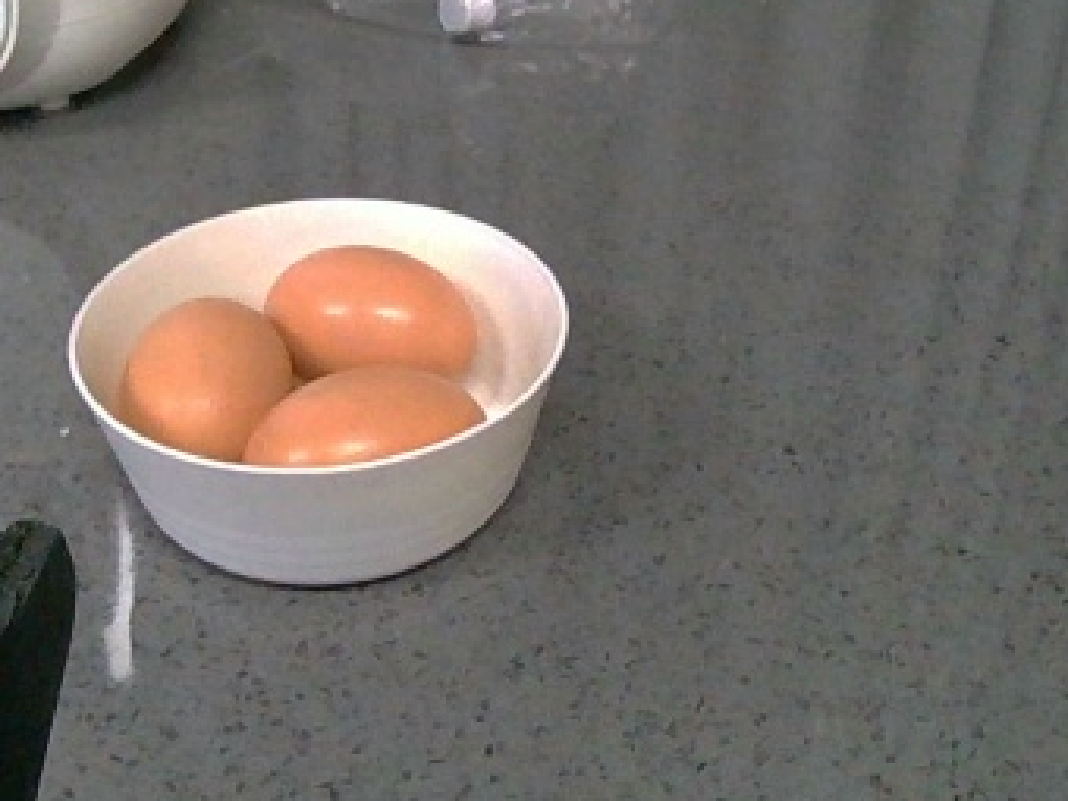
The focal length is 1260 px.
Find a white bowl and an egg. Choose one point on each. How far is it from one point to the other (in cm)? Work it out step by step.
White bowl: at (321, 491), depth ≈ 25.4 cm
Egg: at (365, 309), depth ≈ 31.8 cm
Gap in the image plane ≈ 3.6 cm
Depth gap = 31.8 − 25.4 = 6.4 cm
Straight-line distance = √(gap in the image plane² + depth gap²) = √(3.6² + 6.4²) = 7.3 cm
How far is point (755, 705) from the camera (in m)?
0.255
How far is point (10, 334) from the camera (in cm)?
37.8
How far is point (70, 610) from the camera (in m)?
0.104
